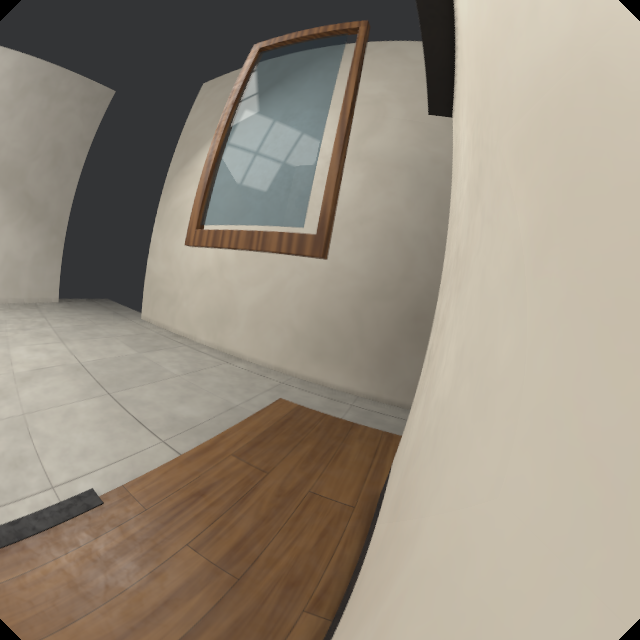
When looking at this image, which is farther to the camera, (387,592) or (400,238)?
(400,238)

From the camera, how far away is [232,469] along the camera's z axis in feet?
2.07

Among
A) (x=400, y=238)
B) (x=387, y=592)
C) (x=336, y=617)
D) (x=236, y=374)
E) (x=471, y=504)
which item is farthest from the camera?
(x=236, y=374)

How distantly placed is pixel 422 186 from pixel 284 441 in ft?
4.51

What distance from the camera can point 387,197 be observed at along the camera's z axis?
4.245ft

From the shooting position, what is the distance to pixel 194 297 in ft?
5.98

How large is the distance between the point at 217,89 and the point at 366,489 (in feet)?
10.40

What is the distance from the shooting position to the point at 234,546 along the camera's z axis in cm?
37.9

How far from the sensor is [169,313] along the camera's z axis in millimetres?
1949

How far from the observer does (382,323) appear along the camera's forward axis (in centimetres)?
134.3

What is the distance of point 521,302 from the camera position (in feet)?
0.28

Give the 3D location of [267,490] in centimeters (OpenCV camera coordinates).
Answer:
(-13.7, 44.6, 58.1)

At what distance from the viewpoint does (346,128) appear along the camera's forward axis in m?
0.62

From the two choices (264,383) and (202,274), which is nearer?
(264,383)

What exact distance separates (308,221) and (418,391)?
48.16 inches

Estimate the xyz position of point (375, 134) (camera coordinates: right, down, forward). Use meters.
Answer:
(0.332, -1.110, 1.285)

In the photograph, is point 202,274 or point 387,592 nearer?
point 387,592

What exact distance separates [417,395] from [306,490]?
39.7cm

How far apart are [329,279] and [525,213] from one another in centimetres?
136.4

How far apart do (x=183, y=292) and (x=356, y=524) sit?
1.93 m

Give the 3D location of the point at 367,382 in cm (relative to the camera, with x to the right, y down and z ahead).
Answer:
(25.7, 33.8, 138.5)

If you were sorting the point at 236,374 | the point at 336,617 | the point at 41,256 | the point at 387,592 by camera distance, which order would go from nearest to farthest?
the point at 387,592, the point at 336,617, the point at 236,374, the point at 41,256

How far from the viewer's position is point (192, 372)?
127.2 cm
